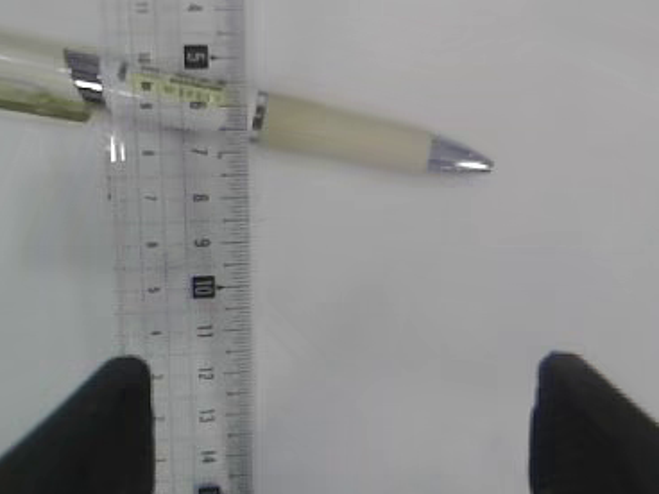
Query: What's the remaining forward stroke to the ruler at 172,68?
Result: 8.1cm from the fingertips.
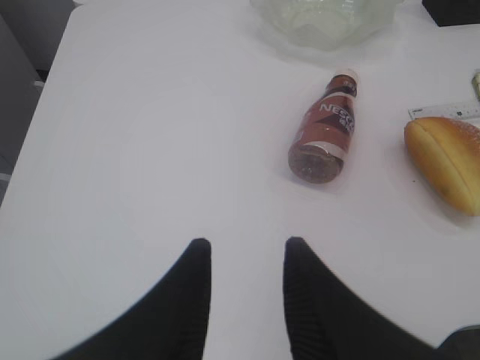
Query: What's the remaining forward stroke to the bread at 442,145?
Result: 25.3cm from the fingertips.
